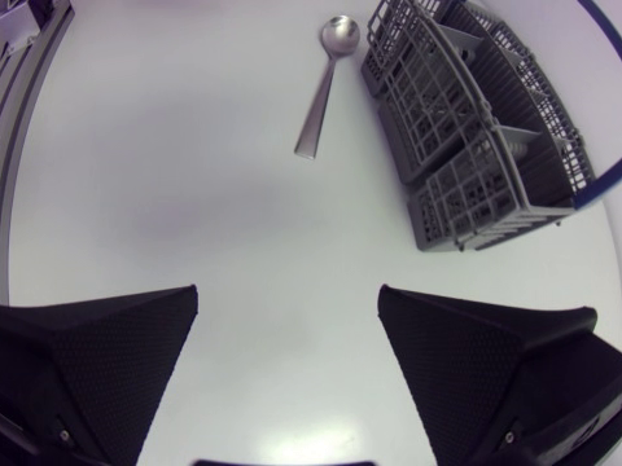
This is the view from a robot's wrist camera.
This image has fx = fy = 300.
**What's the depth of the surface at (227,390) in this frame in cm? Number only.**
17.7

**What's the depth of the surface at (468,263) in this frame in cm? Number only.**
24.4

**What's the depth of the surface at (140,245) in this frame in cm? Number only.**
19.0

